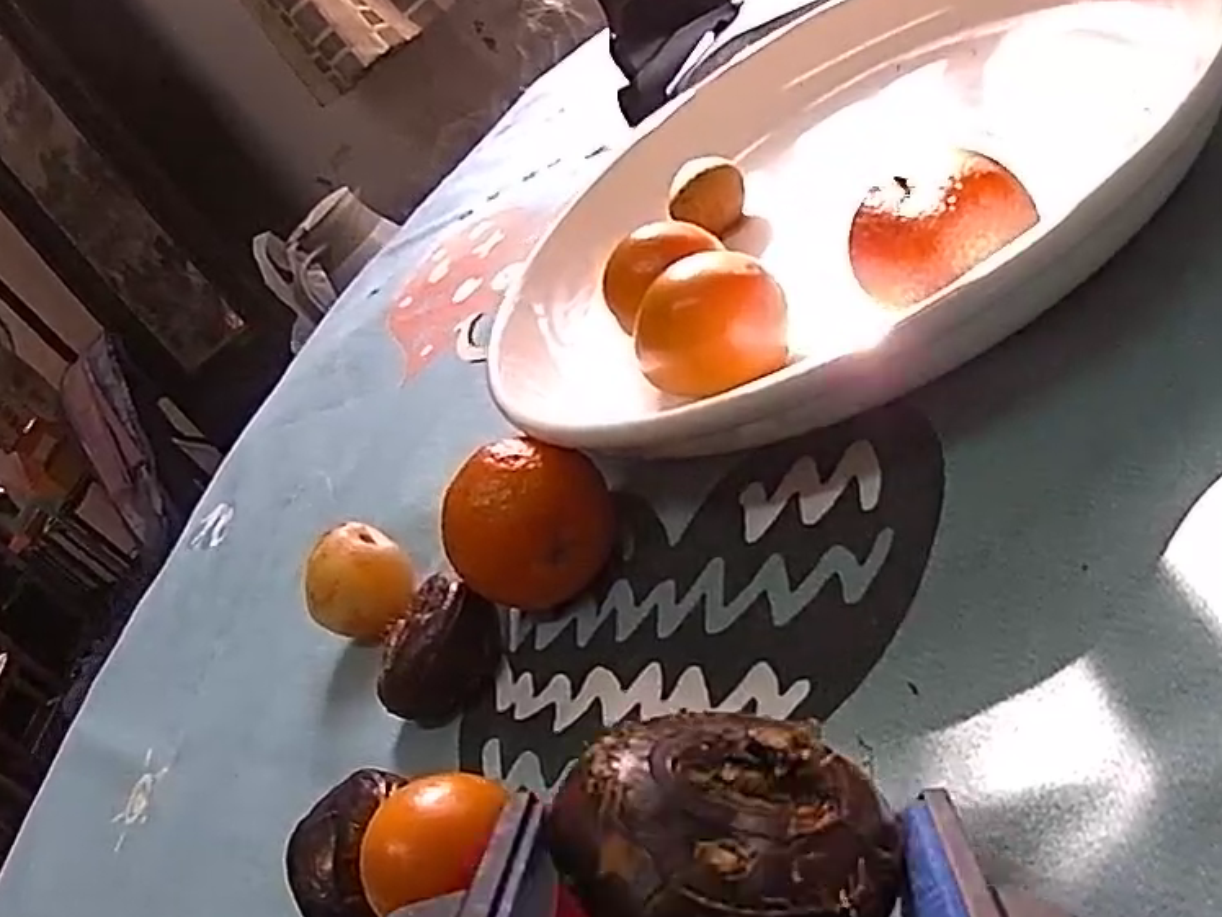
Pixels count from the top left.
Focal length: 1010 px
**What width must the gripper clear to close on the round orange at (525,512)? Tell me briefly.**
About 0.047 metres.

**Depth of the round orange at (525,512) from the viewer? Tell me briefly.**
Depth: 0.248 metres.

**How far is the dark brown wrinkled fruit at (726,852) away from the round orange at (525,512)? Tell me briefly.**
Somewhere around 0.152 metres.

